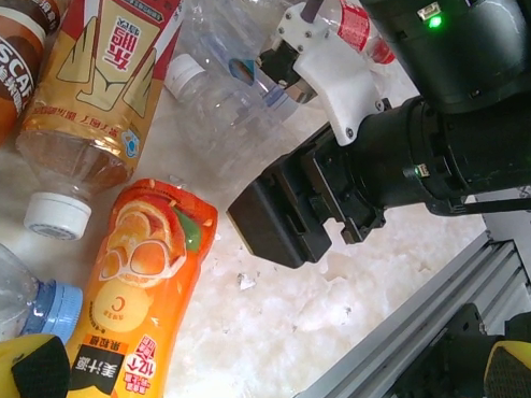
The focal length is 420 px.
In which direction, left or right, would the red-labelled amber bottle near <97, 83> travel across the frame if it were taken away from the middle?
1: right
2: left
2: left
Suppose a camera move to centre the red-labelled amber bottle near <97, 83> is too large. Which side of centre will the red-labelled amber bottle near <97, 83> end up on, right or left?
1: left
2: right
2: right
